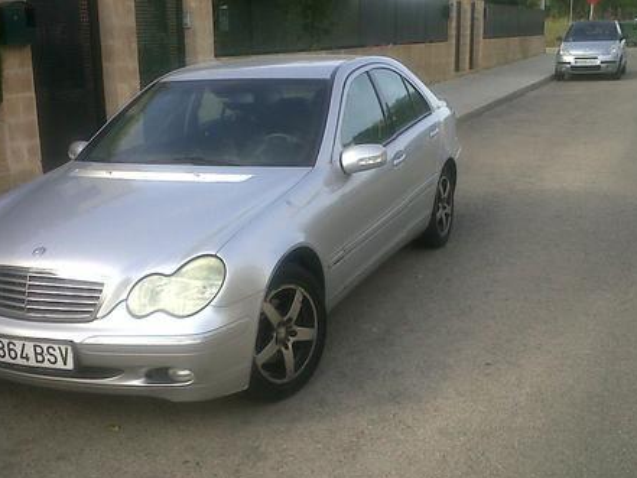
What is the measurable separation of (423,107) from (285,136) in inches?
78.2

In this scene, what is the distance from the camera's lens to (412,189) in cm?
561

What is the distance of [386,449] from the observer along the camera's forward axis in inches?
139

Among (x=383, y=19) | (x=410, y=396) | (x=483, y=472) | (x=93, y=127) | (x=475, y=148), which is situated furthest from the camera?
(x=383, y=19)

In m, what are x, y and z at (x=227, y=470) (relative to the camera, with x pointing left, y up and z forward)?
(0.38, -0.96, 3.40)

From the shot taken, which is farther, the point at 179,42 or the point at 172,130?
the point at 179,42

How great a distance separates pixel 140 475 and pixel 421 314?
2.34 meters

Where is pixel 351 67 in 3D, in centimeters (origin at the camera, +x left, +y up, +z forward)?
(-21, 110, 530)

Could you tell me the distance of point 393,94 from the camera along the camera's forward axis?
19.0ft

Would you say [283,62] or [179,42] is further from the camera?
[179,42]

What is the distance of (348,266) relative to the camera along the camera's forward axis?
461cm

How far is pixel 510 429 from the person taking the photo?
3.67 m

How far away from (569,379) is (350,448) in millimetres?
1318

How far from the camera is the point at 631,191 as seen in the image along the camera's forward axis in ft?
28.8

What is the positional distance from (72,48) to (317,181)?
19.5 ft

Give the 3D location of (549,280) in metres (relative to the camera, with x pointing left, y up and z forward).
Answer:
(-1.61, -0.29, 5.78)

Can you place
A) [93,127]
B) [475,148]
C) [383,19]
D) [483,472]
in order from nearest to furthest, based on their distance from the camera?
[483,472]
[93,127]
[475,148]
[383,19]

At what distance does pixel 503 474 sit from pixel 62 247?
6.92 feet

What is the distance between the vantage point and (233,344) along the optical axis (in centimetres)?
351

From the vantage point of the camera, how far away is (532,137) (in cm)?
1326

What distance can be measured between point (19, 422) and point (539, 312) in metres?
3.11

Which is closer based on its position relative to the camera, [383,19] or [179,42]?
[179,42]

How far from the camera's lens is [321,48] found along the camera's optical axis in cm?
1620
